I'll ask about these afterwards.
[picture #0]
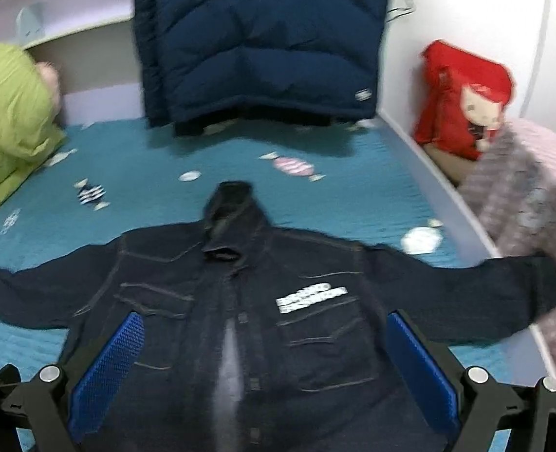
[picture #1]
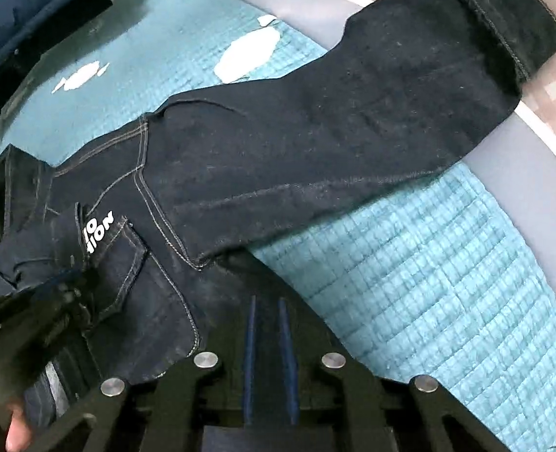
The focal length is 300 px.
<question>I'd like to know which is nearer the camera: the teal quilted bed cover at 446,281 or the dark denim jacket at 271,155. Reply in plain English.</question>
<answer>Measured from the camera, the closer of the teal quilted bed cover at 446,281 and the dark denim jacket at 271,155 is the teal quilted bed cover.</answer>
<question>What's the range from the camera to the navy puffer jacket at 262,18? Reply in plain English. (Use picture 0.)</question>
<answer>The navy puffer jacket at 262,18 lies at roughly 537 mm from the camera.</answer>
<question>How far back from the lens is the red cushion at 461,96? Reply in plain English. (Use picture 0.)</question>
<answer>From where the picture was taken, the red cushion at 461,96 is about 848 mm away.</answer>
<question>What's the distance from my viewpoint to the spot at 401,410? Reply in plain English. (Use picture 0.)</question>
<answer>The camera sees the spot at 401,410 at a depth of 291 mm.</answer>
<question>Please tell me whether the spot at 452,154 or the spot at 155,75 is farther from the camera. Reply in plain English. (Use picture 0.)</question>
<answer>Given the spot at 452,154 and the spot at 155,75, the farther one from the lens is the spot at 452,154.</answer>
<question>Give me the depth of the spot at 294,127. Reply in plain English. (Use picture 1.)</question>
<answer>The spot at 294,127 appears at a camera distance of 244 mm.</answer>
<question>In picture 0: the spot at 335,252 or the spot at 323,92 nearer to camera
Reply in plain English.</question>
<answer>Between the spot at 323,92 and the spot at 335,252, the nearer to the camera turns out to be the spot at 335,252.</answer>
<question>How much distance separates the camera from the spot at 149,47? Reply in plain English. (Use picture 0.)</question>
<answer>Looking through the camera, the spot at 149,47 is about 555 mm away.</answer>
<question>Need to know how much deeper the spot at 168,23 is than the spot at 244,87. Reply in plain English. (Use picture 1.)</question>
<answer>Relative to the spot at 244,87, the spot at 168,23 is further back by 144 mm.</answer>
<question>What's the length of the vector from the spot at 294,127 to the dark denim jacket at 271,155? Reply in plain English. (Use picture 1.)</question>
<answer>distance from the spot at 294,127 to the dark denim jacket at 271,155 is roughly 33 mm</answer>
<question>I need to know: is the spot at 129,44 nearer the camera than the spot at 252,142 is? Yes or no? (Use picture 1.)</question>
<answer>No</answer>
